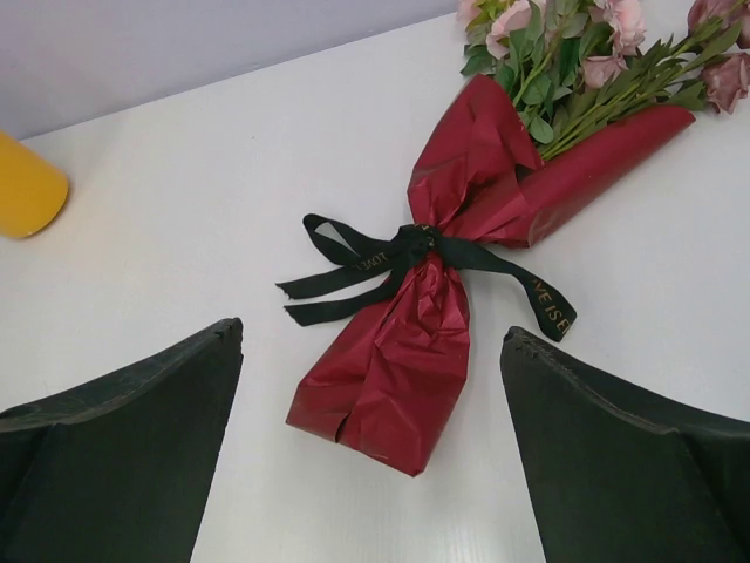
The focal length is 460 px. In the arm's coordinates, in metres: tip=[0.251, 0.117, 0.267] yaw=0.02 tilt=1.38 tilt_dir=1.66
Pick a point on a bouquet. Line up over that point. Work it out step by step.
Bouquet: pixel (564, 106)
Going straight down, the gripper lands at: (476, 447)
Offset right in the image ≈ 0.118 m
Offset up in the image ≈ 0.306 m
Image right, in the arm's axes = (cos(yaw), sin(yaw)) = (cos(0.02), sin(0.02)) = (1.000, 0.020)
Image up, in the arm's axes = (-sin(yaw), cos(yaw)) = (-0.020, 1.000)
Move = offset right * image right + offset up * image up = 0.118 * (1.000, 0.020) + 0.306 * (-0.020, 1.000) = (0.112, 0.308) m
Target = tip + move = (0.251, 0.117) + (0.112, 0.308) = (0.363, 0.425) m
Length of the move = sqrt(0.112^2 + 0.308^2) = 0.328 m
Lined up before moving (within 0.02 m)? 0.328 >= 0.02, so no
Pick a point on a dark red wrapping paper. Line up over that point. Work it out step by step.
Dark red wrapping paper: pixel (381, 392)
Going straight down, the gripper lands at: (476, 447)
Offset right in the image ≈ -0.053 m
Offset up in the image ≈ 0.029 m
Image right, in the arm's axes = (cos(yaw), sin(yaw)) = (cos(0.02), sin(0.02)) = (1.000, 0.020)
Image up, in the arm's axes = (-sin(yaw), cos(yaw)) = (-0.020, 1.000)
Move = offset right * image right + offset up * image up = -0.053 * (1.000, 0.020) + 0.029 * (-0.020, 1.000) = (-0.054, 0.028) m
Target = tip + move = (0.251, 0.117) + (-0.054, 0.028) = (0.197, 0.145) m
Length of the move = sqrt((-0.054)^2 + 0.028^2) = 0.061 m
Lined up before moving (within 0.02 m)? 0.061 >= 0.02, so no
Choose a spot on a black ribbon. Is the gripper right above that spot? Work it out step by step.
Black ribbon: pixel (368, 257)
Going straight down, the gripper lands at: (476, 447)
Offset right in the image ≈ -0.080 m
Offset up in the image ≈ 0.168 m
Image right, in the arm's axes = (cos(yaw), sin(yaw)) = (cos(0.02), sin(0.02)) = (1.000, 0.020)
Image up, in the arm's axes = (-sin(yaw), cos(yaw)) = (-0.020, 1.000)
Move = offset right * image right + offset up * image up = -0.080 * (1.000, 0.020) + 0.168 * (-0.020, 1.000) = (-0.083, 0.166) m
Target = tip + move = (0.251, 0.117) + (-0.083, 0.166) = (0.168, 0.283) m
Length of the move = sqrt((-0.083)^2 + 0.166^2) = 0.186 m
Lined up (within 0.02 m)? 0.186 >= 0.02, so no
